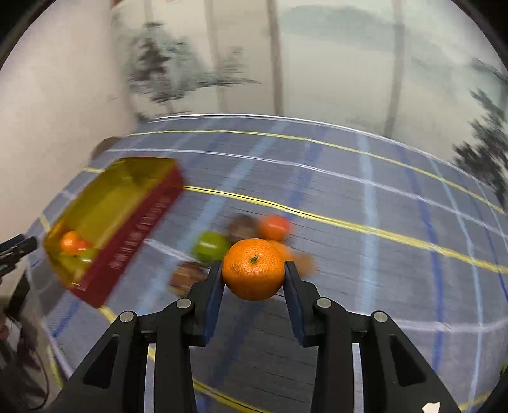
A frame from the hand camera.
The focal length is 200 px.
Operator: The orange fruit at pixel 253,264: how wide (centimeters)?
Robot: 3.5 centimeters
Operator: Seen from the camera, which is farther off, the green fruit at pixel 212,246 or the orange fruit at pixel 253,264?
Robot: the green fruit
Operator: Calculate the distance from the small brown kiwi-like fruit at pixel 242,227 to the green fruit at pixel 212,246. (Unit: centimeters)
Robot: 3.7 centimeters
